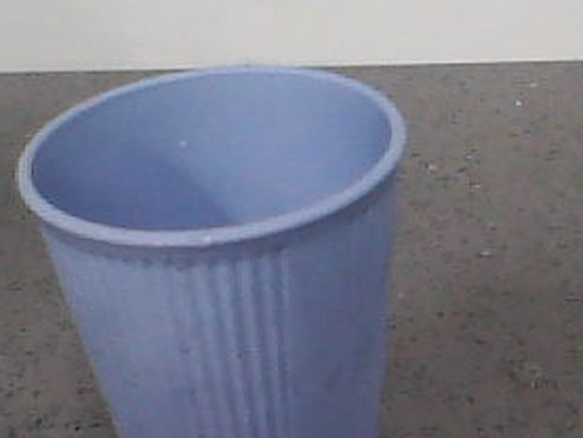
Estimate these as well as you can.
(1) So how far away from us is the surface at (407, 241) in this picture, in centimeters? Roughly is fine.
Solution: approx. 38 centimeters
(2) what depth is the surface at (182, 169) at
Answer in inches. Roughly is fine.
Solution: approx. 10 inches
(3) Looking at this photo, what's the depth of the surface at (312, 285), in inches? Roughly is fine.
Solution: approx. 8 inches
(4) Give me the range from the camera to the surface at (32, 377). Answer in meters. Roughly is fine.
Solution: approx. 0.33 meters
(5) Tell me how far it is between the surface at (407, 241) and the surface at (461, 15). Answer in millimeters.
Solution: approx. 175 millimeters
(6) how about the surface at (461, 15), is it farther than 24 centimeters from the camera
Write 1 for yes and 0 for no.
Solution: 1
